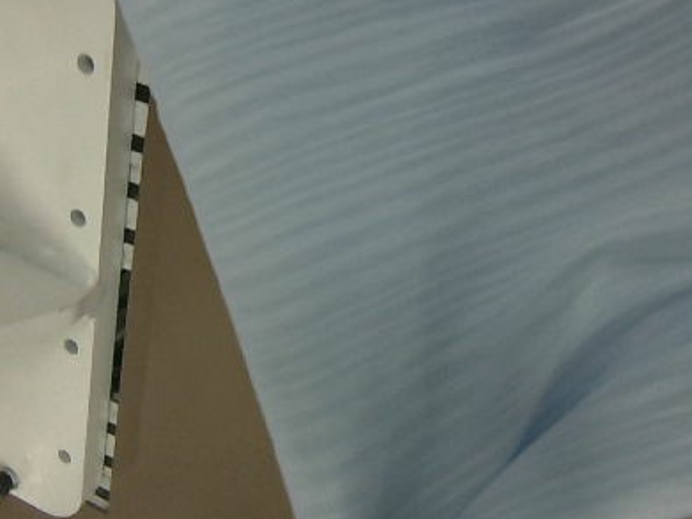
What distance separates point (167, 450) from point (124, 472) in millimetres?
31

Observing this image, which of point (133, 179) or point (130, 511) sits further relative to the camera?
point (130, 511)

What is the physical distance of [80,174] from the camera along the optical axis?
309mm

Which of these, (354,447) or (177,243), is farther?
(177,243)

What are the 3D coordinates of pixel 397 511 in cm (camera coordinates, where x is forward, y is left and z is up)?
(18.1, -1.1, -5.4)

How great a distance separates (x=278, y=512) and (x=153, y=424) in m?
0.065

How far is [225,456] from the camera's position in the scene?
0.346 meters

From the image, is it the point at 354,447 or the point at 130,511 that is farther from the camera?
the point at 130,511

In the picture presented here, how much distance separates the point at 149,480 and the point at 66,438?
4.2 cm

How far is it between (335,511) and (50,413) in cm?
22.4

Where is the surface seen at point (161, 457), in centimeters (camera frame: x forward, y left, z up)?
(36.2, 8.0, -8.5)

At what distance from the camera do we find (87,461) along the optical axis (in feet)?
1.227

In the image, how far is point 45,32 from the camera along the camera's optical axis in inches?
11.25

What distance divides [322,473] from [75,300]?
6.71 inches

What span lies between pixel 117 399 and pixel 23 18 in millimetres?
163

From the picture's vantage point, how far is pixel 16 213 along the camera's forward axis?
1.088ft

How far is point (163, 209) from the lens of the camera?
0.304 metres

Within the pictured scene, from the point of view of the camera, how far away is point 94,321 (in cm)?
33.4

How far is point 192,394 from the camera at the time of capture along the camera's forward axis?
339 millimetres

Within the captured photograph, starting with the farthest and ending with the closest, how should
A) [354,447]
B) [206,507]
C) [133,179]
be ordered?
[206,507]
[133,179]
[354,447]

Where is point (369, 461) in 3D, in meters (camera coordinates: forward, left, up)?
(0.188, -0.005, -0.045)

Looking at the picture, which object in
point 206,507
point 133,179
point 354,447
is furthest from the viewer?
point 206,507

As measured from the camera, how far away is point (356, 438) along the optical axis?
0.191m
